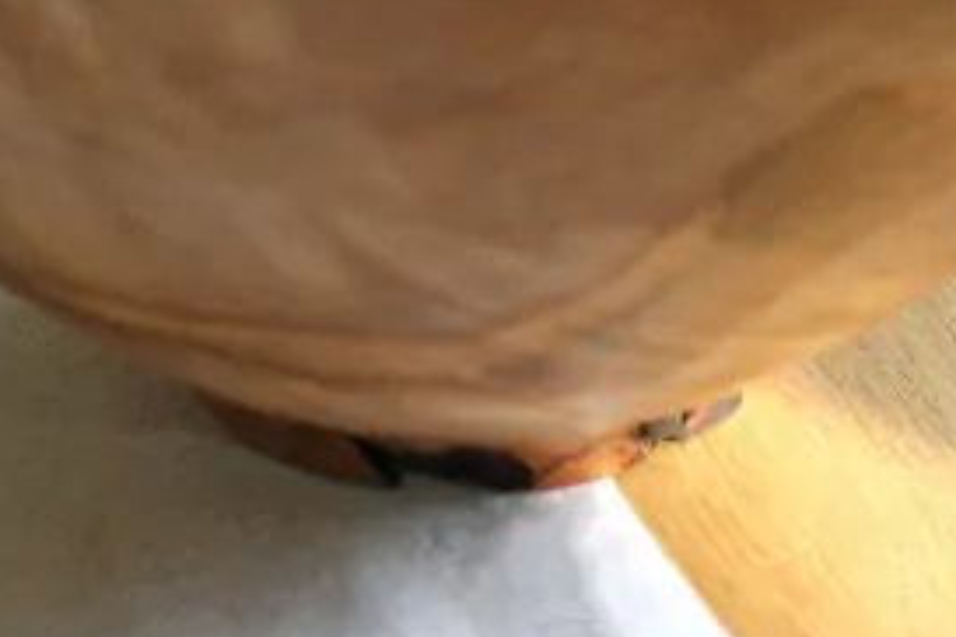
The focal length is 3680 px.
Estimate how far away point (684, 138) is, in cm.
43.9
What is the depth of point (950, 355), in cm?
59.7
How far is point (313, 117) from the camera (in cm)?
43.6
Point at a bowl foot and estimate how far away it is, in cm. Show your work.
Location: (460, 460)
Edge pixels: (222, 425), (726, 418)
Span in the image = sqrt((726 - 222)^2 + (425 - 418)^2) = 504 px
Actual span: about 7.7 cm
Depth = focal length * actual span / span in the image = 3680 * 7.7 / 504 = 56.2 cm
